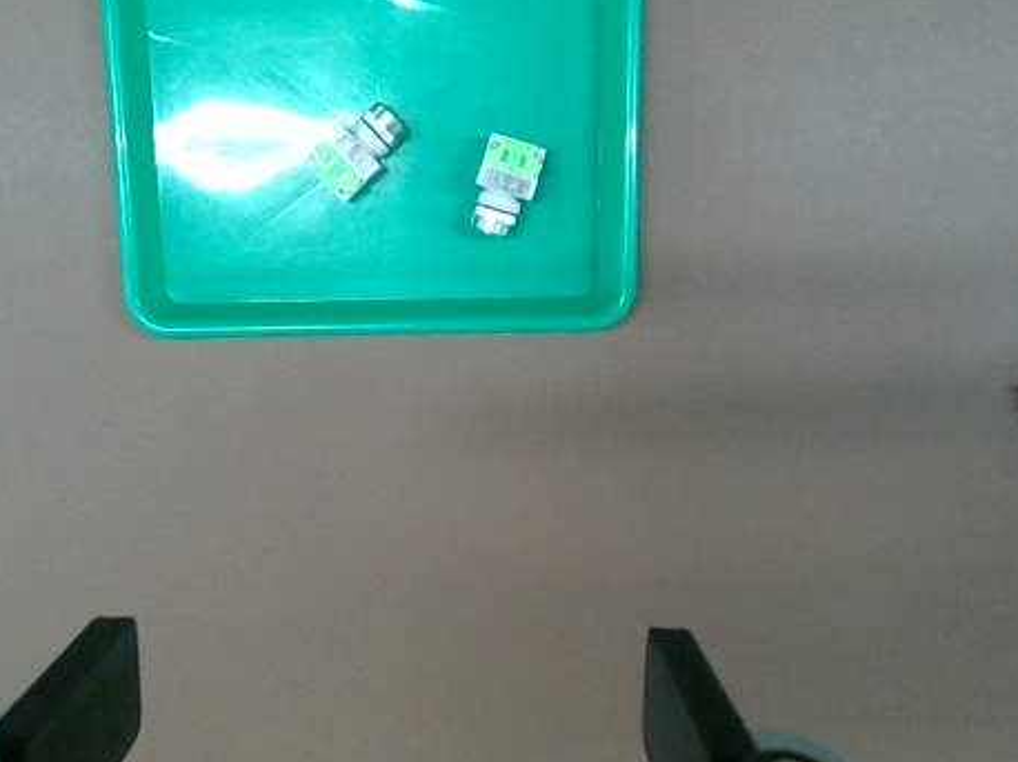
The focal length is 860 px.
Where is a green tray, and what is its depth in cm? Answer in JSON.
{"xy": [243, 265], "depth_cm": 58.7}
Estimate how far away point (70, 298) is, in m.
0.589
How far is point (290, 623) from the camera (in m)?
0.633
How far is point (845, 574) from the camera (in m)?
0.631
